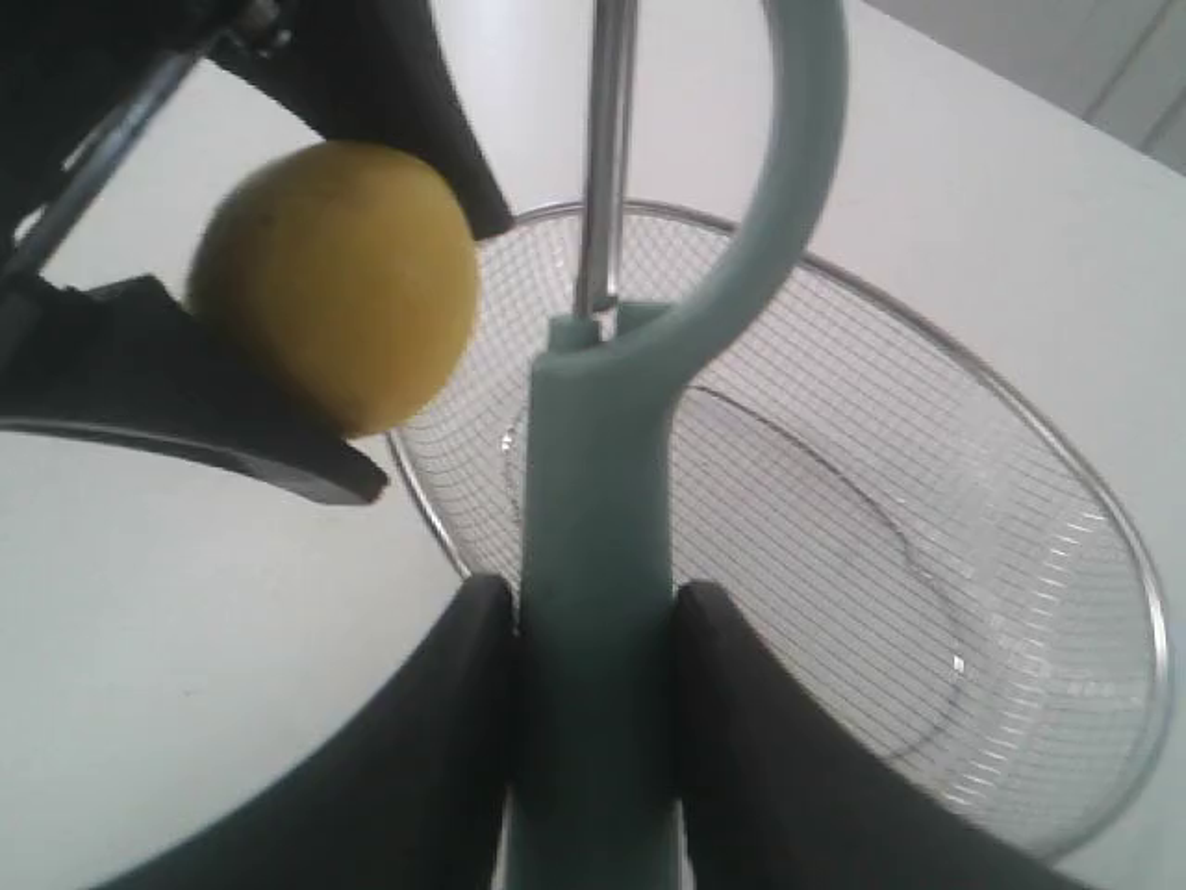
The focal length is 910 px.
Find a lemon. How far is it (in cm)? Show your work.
Position in the image: (336, 264)
Endpoints: (242, 184), (458, 359)
Size in pixels = sqrt((458 - 242)**2 + (359 - 184)**2) = 278 px
Actual size ~ 5.2 cm
Depth = focal length * actual size / size in pixels = 910 * 5.2 / 278 = 17.0 cm
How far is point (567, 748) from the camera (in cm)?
10.3
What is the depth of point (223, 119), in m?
0.509
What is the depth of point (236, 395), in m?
0.161
